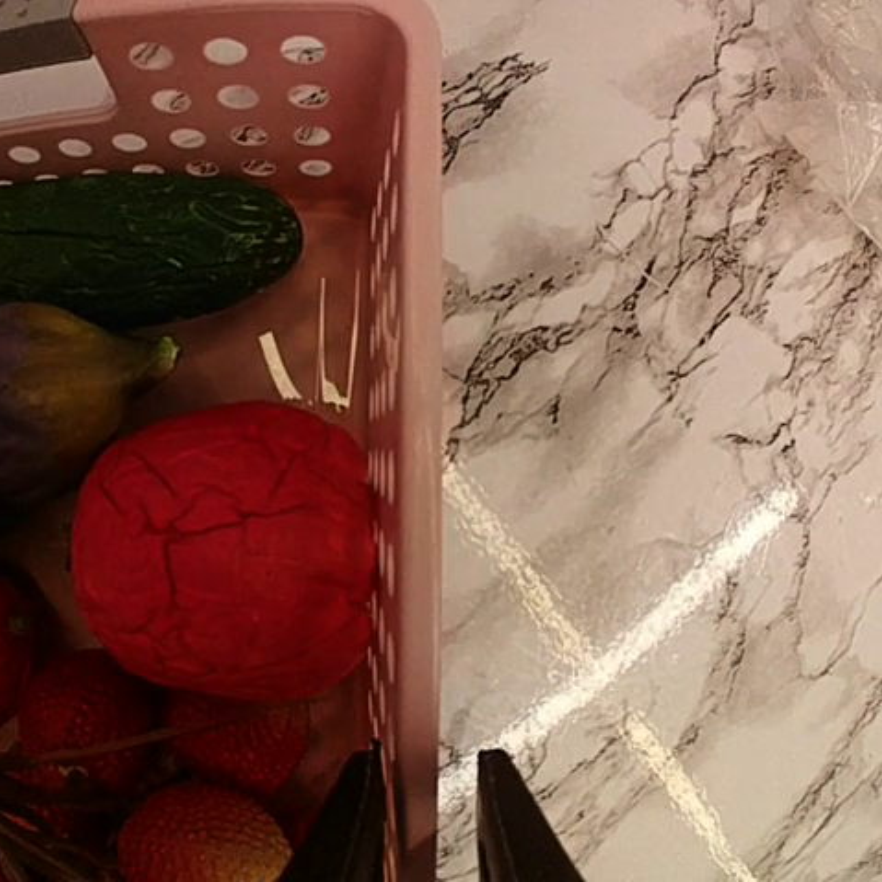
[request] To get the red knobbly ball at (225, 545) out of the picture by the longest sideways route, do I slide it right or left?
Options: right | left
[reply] right
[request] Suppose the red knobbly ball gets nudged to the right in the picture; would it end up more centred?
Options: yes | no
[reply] yes
